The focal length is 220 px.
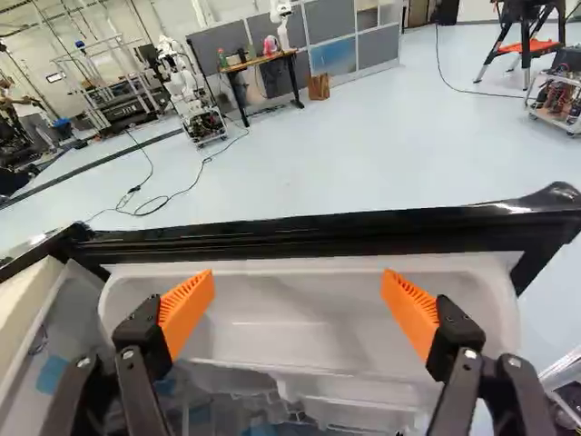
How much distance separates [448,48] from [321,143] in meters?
4.17

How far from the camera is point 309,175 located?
1.89m

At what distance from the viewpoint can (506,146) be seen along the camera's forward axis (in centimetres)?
161.3

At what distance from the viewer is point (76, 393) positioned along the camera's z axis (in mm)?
83

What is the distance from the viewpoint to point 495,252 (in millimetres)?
158

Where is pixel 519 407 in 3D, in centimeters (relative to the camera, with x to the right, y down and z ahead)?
(8.5, 7.0, 7.9)

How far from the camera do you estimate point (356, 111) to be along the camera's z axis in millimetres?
2766

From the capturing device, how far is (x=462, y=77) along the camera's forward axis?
2842 mm

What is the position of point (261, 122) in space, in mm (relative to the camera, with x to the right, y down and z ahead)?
(-565, -1571, 3241)

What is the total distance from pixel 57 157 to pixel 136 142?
2315mm

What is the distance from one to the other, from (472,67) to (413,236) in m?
4.42

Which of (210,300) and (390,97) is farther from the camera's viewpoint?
(390,97)

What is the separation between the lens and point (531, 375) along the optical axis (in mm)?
91

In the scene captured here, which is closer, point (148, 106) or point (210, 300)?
point (210, 300)

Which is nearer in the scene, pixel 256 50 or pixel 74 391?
pixel 74 391

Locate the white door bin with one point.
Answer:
(296, 319)

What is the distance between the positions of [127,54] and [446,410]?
7.37 m

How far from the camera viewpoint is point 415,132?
2060 millimetres
